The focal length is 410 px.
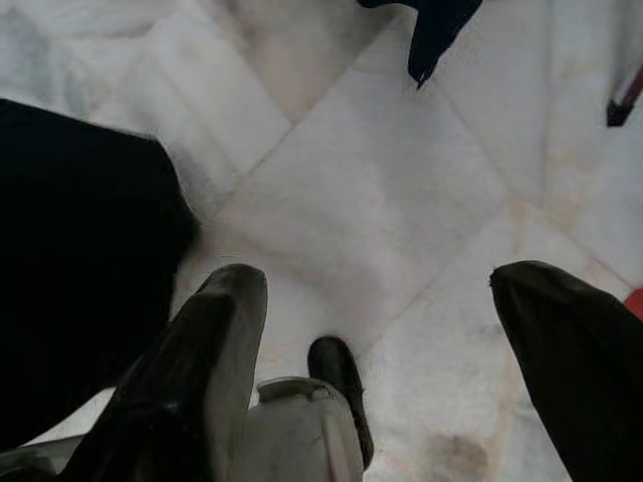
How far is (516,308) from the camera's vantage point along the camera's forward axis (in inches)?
3.53

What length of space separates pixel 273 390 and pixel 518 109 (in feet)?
1.826

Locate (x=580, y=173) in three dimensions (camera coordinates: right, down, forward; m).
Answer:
(0.381, -0.091, 0.596)

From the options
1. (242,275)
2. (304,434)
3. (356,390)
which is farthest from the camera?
(356,390)

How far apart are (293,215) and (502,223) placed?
12.28 inches

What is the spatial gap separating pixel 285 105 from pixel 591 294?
2.112 feet

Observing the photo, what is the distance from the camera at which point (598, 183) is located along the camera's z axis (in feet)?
1.947

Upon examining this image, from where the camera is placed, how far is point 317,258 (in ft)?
2.028

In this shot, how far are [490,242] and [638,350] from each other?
57.2cm

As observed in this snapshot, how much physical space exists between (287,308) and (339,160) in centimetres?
24.0

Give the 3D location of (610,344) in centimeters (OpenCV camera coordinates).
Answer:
(4.6, 1.8, 6.4)

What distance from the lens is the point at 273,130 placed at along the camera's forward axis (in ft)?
2.204

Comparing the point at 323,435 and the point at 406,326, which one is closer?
the point at 323,435

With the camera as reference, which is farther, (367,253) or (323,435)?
(367,253)

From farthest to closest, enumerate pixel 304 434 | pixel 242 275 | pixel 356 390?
1. pixel 356 390
2. pixel 304 434
3. pixel 242 275

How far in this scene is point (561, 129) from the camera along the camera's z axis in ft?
1.970

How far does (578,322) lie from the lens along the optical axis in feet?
0.228

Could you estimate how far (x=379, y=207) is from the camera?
61.2 cm

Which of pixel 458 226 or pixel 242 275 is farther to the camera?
pixel 458 226

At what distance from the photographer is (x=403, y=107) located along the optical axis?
0.617 metres

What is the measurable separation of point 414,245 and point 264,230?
228mm

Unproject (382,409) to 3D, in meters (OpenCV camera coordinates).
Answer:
(0.089, 0.256, 0.594)

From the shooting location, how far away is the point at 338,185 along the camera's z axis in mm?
623
